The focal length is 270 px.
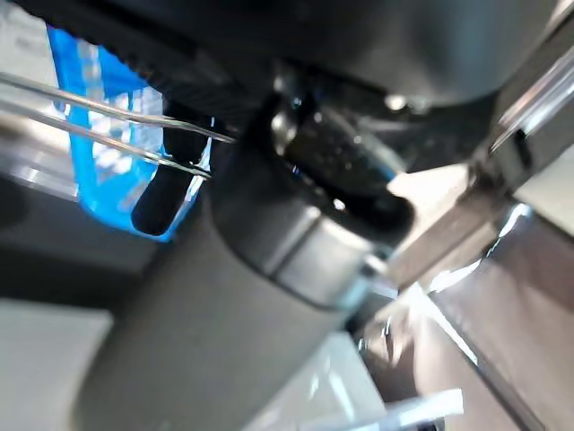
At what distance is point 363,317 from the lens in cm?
107.8

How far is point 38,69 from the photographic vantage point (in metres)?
0.39

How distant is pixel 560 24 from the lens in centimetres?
70.0

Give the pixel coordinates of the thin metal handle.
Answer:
(108, 111)

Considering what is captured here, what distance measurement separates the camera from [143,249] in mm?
503

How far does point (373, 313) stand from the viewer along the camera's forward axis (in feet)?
3.59
